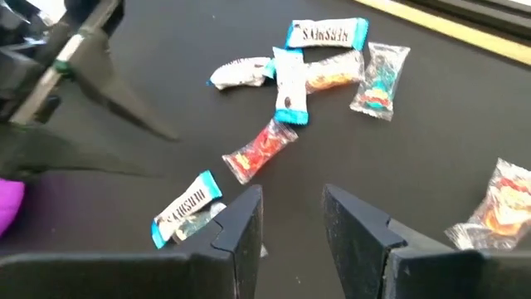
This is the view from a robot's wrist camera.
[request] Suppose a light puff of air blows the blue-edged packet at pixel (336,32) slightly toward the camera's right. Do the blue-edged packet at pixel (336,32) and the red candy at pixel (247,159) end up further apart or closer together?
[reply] further apart
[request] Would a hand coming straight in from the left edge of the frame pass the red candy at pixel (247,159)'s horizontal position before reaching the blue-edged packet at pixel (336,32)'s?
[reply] yes
